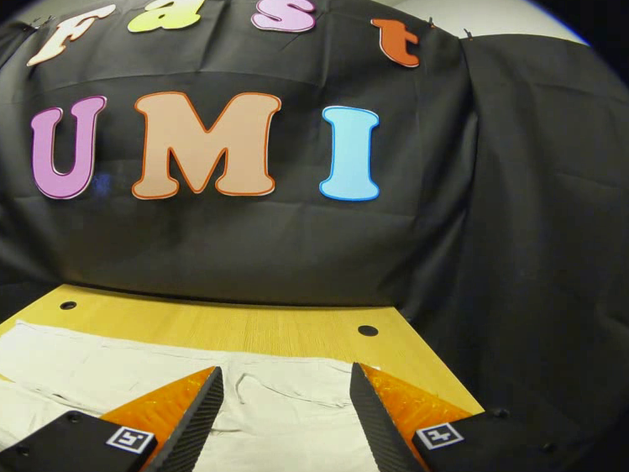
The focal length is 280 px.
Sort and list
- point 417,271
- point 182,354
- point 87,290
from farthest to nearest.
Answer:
point 417,271 → point 87,290 → point 182,354

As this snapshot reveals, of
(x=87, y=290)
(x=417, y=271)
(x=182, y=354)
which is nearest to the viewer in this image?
(x=182, y=354)

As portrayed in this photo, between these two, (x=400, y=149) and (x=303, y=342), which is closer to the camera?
(x=303, y=342)

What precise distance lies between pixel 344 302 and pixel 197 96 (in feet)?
2.379

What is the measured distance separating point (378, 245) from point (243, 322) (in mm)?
411

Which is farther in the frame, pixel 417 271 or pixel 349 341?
pixel 417 271

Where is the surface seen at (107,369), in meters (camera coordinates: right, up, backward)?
(-0.356, -0.258, -0.306)

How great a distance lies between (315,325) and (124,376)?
0.447 meters

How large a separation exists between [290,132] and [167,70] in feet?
1.228

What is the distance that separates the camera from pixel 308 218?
649mm

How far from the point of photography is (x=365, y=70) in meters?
0.636

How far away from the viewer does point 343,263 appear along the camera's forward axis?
27.42 inches

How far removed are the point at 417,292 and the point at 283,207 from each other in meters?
0.506

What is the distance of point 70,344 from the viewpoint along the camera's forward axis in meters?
0.319

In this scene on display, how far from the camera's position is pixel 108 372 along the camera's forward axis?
300mm

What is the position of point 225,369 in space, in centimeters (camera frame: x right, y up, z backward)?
(-15.1, -26.4, -39.5)

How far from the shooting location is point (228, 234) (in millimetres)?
605

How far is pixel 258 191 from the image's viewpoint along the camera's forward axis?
60.2cm

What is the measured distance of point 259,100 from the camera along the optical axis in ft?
1.840

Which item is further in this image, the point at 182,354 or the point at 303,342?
the point at 303,342

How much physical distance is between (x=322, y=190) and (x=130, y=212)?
1.529ft

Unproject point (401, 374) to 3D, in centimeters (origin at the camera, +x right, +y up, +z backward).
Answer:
(18.0, -30.2, -44.3)

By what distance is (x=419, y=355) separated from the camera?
515 mm
